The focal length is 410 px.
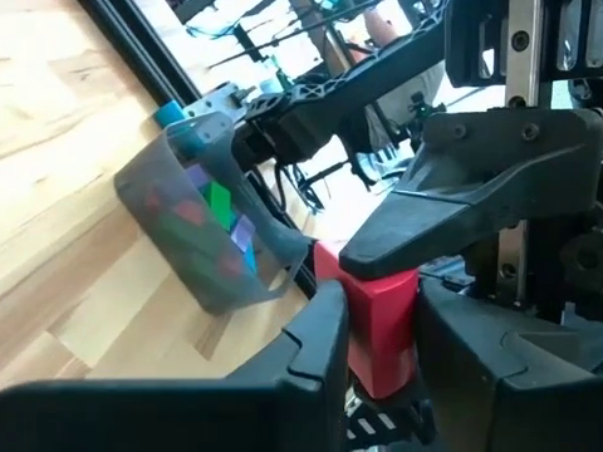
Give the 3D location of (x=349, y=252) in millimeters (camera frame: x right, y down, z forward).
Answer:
(12, 6, 97)

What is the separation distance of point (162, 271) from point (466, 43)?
13.70 inches

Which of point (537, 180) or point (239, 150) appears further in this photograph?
point (239, 150)

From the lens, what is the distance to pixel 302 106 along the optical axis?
1.586ft

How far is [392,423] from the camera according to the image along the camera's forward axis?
2.337 feet

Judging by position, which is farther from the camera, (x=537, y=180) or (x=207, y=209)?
(x=207, y=209)

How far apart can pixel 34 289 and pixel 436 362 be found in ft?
1.03

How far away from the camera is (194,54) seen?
0.64 meters

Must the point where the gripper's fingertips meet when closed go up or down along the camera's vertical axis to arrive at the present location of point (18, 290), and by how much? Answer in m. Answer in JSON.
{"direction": "down", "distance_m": 0.024}

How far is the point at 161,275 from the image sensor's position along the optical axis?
0.41 metres

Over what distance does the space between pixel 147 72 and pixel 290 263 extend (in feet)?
0.94

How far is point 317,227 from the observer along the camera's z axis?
2.442 ft

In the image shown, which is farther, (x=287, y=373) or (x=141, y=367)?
(x=141, y=367)

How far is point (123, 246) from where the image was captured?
0.39m

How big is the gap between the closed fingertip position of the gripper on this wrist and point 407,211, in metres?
0.03

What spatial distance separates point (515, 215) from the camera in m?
0.11

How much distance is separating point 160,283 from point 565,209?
0.36 meters

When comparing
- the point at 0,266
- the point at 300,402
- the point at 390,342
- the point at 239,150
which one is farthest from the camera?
the point at 239,150

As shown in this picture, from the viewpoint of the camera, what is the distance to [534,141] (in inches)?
4.57

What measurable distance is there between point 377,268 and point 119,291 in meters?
0.33

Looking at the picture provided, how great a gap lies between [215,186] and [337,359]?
0.45 m

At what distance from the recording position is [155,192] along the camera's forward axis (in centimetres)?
39.4

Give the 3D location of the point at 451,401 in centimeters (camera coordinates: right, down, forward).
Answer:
(2.8, 3.3, 7.3)

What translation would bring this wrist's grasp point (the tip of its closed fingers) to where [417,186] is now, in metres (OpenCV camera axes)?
(0.014, -0.032, 0.013)

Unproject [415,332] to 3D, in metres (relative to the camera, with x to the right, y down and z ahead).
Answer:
(0.027, 0.025, 0.095)

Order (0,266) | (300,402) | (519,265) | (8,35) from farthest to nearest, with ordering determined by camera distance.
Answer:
(8,35) > (0,266) > (519,265) > (300,402)

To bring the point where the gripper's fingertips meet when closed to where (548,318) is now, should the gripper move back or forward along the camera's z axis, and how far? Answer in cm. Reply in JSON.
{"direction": "forward", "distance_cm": 3.8}
